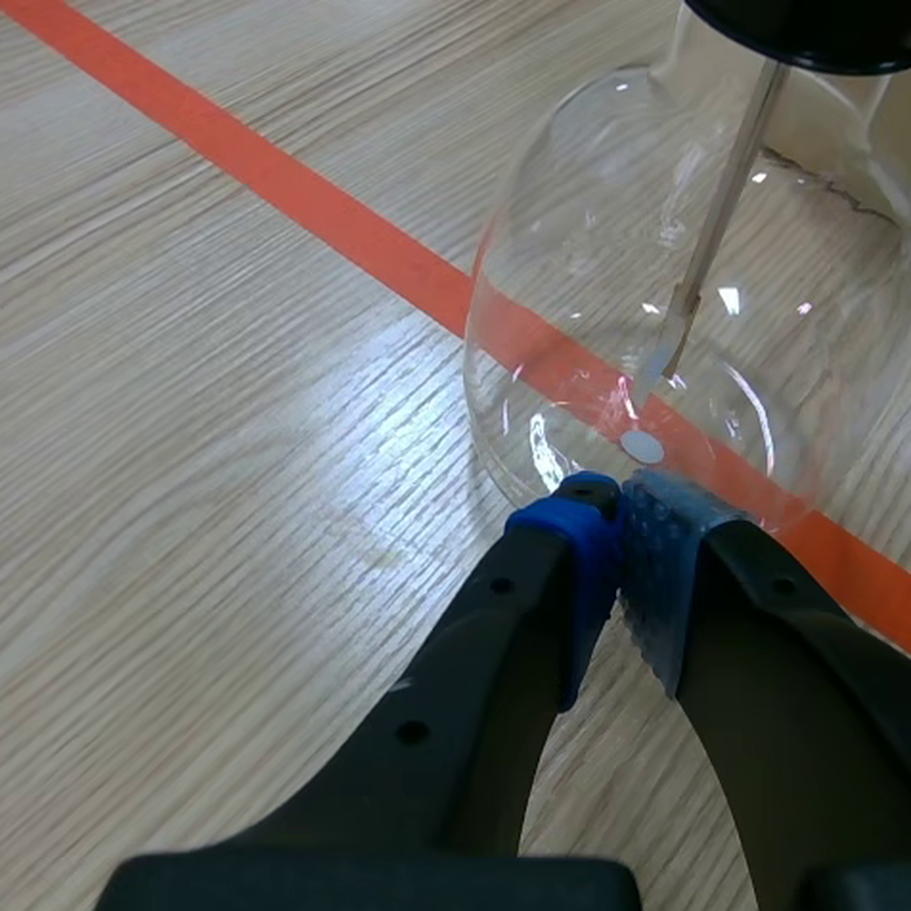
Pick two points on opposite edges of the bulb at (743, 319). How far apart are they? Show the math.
True span ≈ 13.3 cm
Edge pixels: (495, 209), (894, 386)
Span in pixels = √((894 − 495)² + (386 − 209)²) = 436 px
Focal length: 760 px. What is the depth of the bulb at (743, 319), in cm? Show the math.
Depth = focal length × true span / span in pixels = 760 × 13.3 / 436 = 23.2 cm
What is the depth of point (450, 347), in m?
0.210
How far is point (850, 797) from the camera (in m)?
0.072
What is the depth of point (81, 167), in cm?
23.0
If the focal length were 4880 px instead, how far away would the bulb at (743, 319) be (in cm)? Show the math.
Depth = focal length × true span / span in pixels = 4880 × 13.3 / 436 = 148.9 cm
